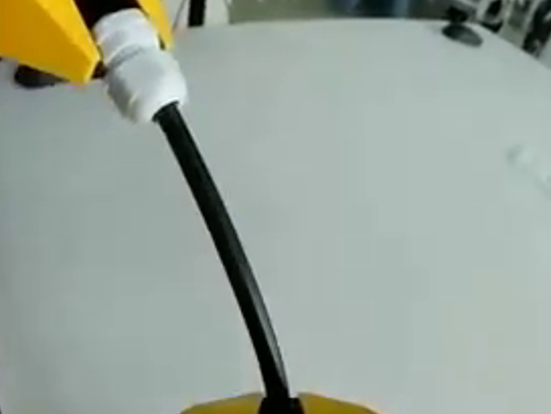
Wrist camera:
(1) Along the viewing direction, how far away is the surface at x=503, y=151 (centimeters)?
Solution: About 50.3 centimeters
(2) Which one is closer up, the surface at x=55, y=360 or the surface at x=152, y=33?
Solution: The surface at x=152, y=33
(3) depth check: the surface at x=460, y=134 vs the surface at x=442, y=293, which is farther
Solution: The surface at x=460, y=134
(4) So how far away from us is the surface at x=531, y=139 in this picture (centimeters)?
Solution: About 54.9 centimeters
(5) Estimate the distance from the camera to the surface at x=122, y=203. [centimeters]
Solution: About 32.8 centimeters
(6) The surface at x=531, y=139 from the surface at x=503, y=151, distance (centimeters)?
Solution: About 9.7 centimeters
